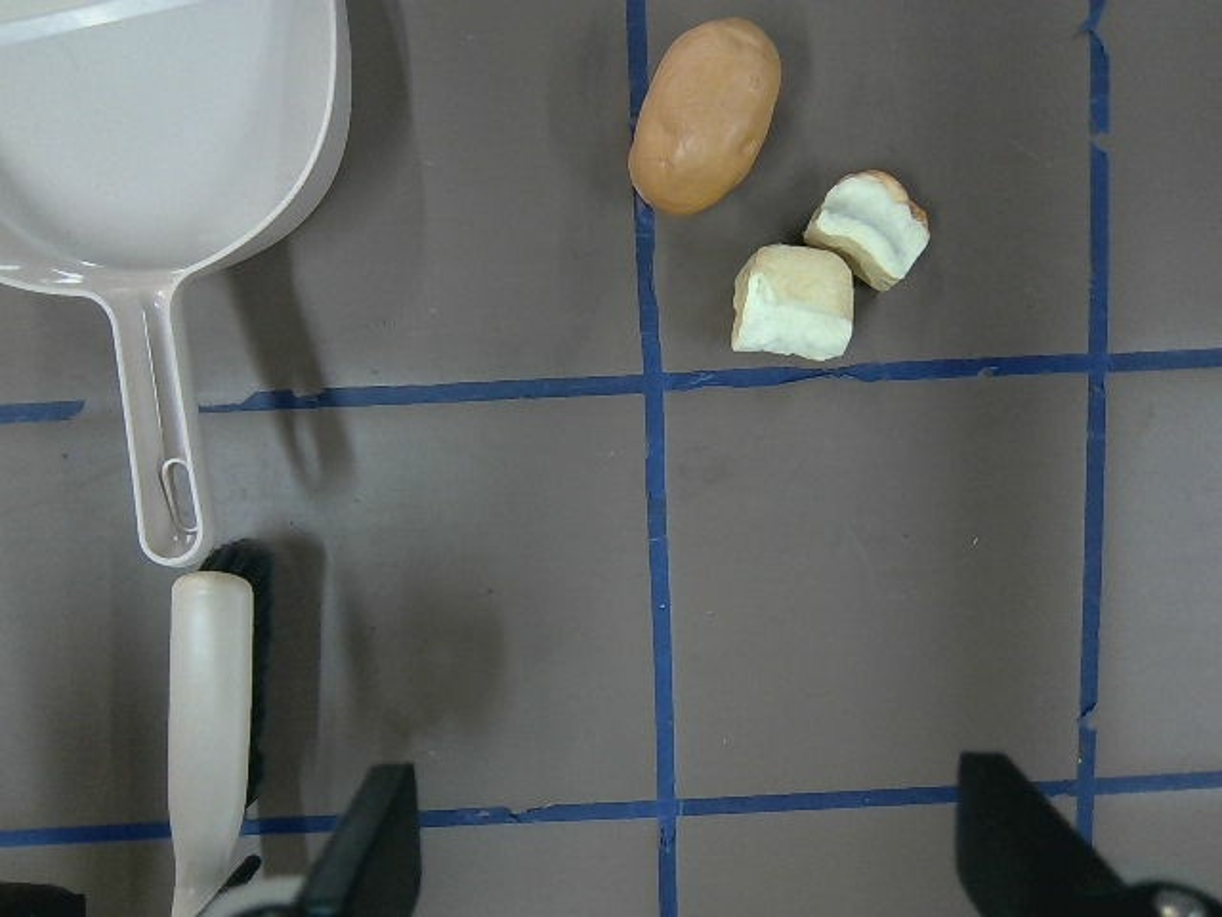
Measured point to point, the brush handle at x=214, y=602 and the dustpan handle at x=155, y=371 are 11.2 centimeters apart.
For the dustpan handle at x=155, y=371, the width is 2.9 centimeters.
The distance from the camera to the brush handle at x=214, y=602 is 42.4 centimeters.
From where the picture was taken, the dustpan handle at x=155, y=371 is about 39.6 centimeters away.
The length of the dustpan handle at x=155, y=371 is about 12.6 centimeters.
